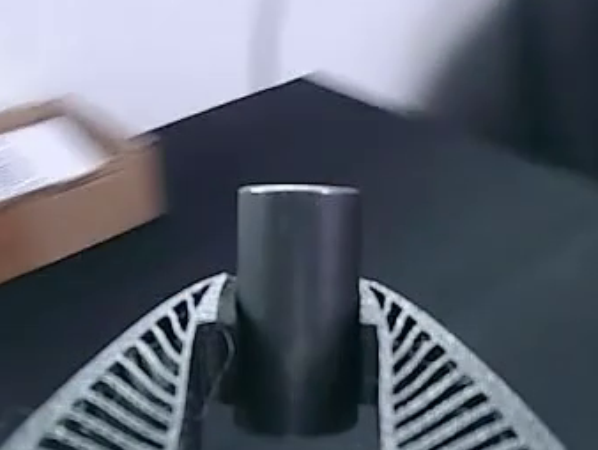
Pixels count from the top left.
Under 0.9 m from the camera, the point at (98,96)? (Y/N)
Y.
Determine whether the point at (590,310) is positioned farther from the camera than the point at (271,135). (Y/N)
N.
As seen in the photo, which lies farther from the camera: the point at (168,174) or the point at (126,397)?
The point at (168,174).
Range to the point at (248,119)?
0.648 m.
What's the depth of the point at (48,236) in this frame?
0.481 m.
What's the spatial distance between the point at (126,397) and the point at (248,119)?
0.556 m.
